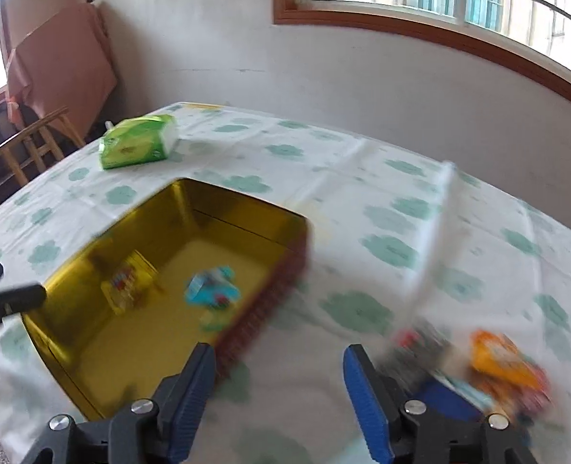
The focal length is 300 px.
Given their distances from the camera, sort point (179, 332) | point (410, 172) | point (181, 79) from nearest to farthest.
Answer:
point (179, 332) < point (410, 172) < point (181, 79)

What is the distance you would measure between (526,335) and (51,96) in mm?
2519

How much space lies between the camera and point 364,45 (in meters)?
0.964

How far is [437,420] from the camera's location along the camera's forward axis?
61 millimetres

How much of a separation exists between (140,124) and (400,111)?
37.51 inches

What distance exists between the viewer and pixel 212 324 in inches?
9.34

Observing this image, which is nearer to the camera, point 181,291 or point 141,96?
point 181,291

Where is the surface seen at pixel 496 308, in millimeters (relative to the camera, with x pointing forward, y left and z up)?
(244, -221, -72)

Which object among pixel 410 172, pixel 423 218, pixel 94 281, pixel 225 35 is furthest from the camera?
pixel 225 35

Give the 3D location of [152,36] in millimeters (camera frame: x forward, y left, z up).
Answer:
(1471, 827, 1299)

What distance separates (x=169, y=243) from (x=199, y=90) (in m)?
1.518

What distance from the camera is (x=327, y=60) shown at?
108.2cm

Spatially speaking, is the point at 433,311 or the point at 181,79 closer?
the point at 433,311

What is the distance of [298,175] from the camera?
42.1cm

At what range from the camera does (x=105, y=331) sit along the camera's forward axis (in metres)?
0.225

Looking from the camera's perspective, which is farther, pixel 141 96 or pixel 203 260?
pixel 141 96

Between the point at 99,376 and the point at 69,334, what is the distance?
0.065 meters

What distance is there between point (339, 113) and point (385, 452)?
1282mm

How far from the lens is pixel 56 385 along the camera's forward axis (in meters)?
0.177

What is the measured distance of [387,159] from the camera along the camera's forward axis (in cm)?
47.7

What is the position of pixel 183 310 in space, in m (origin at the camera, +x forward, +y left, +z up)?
(0.248, 0.091, -0.069)

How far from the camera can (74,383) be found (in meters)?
0.183

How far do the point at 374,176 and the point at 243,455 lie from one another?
0.392m
